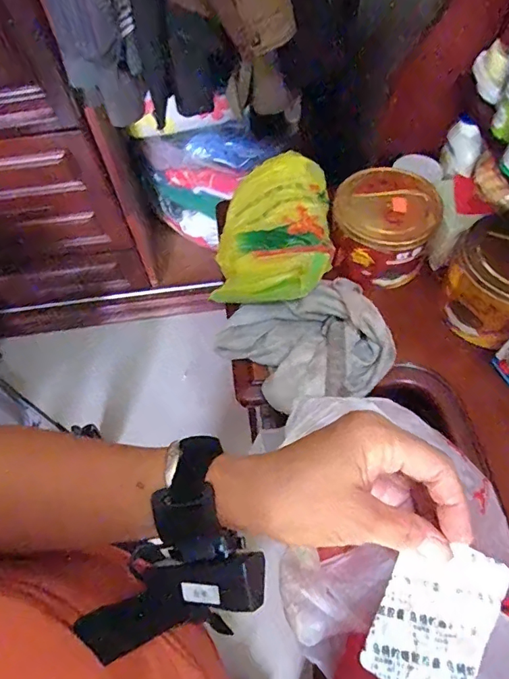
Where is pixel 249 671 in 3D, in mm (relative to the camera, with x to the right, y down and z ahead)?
(-6, 409, 576)

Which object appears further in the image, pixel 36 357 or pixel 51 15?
pixel 36 357

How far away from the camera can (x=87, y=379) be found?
5.275 ft

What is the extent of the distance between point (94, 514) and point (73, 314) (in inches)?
52.53

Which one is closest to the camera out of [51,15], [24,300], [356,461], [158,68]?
[356,461]

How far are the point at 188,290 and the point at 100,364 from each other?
405mm

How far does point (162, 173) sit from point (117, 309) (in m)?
0.461

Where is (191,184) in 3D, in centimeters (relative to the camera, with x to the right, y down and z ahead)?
(-18.4, -45.1, 136.5)

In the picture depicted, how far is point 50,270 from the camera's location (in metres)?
1.392

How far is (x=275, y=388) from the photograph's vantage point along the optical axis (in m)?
0.549

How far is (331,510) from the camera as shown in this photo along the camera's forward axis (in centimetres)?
25.0

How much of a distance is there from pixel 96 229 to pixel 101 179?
175 millimetres

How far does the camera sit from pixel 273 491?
10.09 inches

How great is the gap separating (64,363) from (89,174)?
684 mm

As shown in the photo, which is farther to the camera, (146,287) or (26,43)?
(146,287)

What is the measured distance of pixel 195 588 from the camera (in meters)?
0.280

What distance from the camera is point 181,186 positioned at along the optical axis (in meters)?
1.374

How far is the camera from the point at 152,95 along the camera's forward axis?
1.001m

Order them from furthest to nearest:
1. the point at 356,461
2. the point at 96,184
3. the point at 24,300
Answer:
the point at 24,300, the point at 96,184, the point at 356,461

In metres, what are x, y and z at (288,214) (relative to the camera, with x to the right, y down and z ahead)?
(0.045, -0.164, 0.614)

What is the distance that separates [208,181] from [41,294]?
2.038 ft

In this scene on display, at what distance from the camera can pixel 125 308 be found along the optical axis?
5.011 feet

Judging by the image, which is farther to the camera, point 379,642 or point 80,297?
point 80,297
